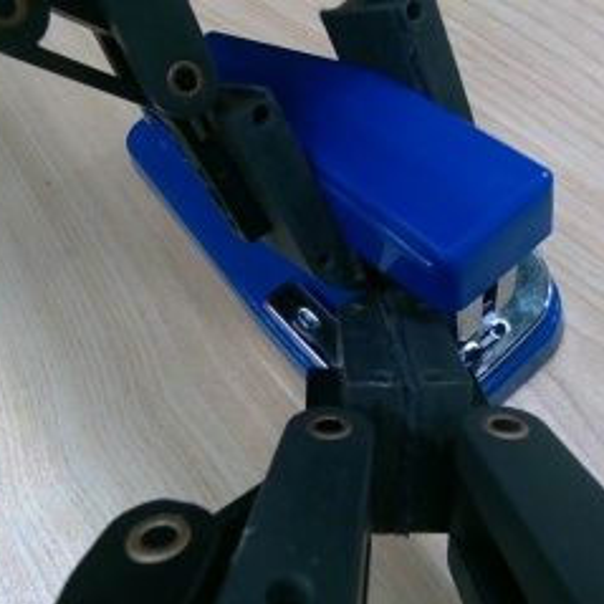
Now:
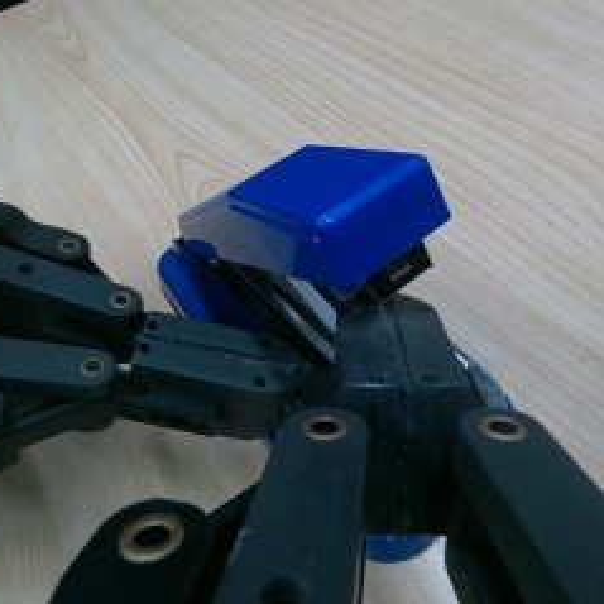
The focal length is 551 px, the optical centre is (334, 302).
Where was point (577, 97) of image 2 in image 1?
out of view
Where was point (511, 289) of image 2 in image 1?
[550, 154]
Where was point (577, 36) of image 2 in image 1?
out of view
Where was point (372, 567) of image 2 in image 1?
hidden
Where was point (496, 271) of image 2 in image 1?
[532, 135]
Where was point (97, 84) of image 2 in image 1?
out of view
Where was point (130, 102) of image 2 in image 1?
out of view
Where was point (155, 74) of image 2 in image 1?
out of view
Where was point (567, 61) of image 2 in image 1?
out of view
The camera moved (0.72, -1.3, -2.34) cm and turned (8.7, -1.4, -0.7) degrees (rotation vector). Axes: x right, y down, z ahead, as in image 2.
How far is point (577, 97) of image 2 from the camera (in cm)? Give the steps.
Match in image 1: out of view, so can't triangulate
Depth by eye ≈ 24.5 cm
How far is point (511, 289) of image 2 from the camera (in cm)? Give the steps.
Match in image 1: (550, 154)
Lens distortion: small
With the camera's turn undone = (550, 154) rotated by (-8.7, 1.4, 0.7) degrees = (561, 242)
Shift in x = 561 - 511 = 50 px
Pixels from centre = 561 - 334 = 227 px
Depth = (focal length · move right - pixels from centre · move ahead) / shift = (551 · 0.72 - 227 · (-2.34)) / 50 = (396.72 - (-531.18)) / 50 = 927.9 / 50 = 18.6 cm
